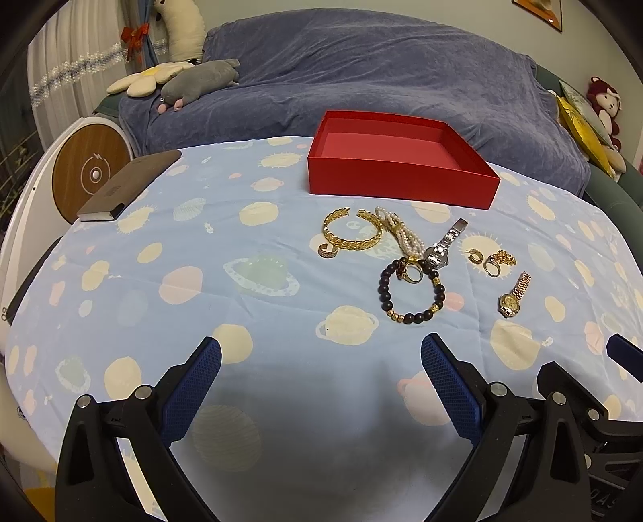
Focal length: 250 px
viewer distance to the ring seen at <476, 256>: 9in
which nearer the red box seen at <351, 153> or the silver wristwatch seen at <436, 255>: The silver wristwatch
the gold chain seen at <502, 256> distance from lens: 9in
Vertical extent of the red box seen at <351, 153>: 2in
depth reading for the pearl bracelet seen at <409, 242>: 9in
